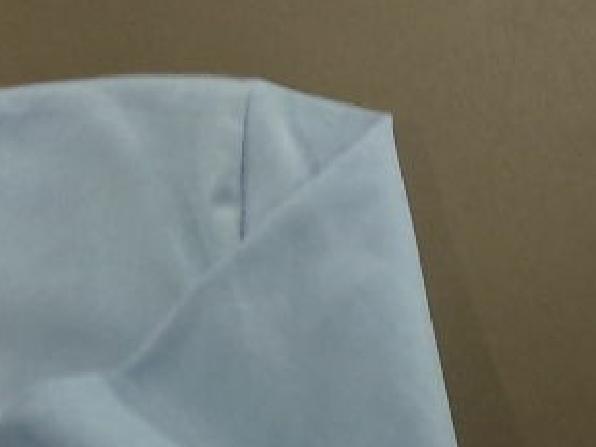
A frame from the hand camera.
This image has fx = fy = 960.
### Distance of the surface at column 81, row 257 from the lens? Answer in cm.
approx. 31.4 cm

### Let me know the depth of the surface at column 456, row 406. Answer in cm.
approx. 27.0 cm

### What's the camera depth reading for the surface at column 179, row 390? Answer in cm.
approx. 28.7 cm

